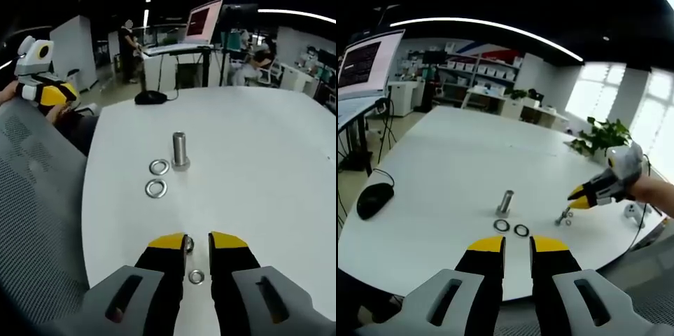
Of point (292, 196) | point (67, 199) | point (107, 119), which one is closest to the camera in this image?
point (292, 196)

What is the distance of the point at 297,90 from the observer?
6.618ft

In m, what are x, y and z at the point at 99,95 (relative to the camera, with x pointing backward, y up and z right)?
(-2.828, 1.609, -1.634)

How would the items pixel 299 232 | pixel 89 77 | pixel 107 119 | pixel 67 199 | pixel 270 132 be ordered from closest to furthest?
1. pixel 299 232
2. pixel 67 199
3. pixel 270 132
4. pixel 107 119
5. pixel 89 77

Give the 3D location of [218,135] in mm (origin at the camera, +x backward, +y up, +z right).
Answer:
(-311, 73, 112)

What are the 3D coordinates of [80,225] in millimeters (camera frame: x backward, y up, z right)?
(-227, -105, -167)

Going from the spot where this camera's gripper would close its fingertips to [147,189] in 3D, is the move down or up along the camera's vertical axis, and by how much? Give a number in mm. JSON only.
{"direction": "up", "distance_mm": 20}

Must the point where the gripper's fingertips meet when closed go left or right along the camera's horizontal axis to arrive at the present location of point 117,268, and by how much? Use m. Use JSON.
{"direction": "left", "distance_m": 0.106}

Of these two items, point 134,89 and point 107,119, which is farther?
point 134,89

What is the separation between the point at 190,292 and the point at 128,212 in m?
0.144

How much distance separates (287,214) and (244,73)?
2263 millimetres

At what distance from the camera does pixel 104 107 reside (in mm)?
489

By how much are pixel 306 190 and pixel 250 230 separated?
15.6 cm

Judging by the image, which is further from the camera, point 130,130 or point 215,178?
point 130,130

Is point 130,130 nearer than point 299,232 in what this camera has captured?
No

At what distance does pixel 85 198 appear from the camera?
23.8cm

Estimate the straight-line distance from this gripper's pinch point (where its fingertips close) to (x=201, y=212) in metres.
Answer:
0.079

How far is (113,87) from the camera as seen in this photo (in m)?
3.090

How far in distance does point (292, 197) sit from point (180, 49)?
0.587 m

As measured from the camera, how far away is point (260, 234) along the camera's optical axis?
0.163 meters

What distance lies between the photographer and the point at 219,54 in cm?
146.7

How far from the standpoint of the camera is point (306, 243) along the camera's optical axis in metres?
0.129

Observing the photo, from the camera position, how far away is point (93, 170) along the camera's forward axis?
0.281 metres

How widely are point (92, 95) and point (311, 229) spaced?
3.965m

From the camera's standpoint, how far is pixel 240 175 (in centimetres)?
23.4

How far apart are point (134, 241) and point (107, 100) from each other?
2925mm

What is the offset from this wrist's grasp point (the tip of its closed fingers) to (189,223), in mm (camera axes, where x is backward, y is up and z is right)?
(-68, -22, -4)
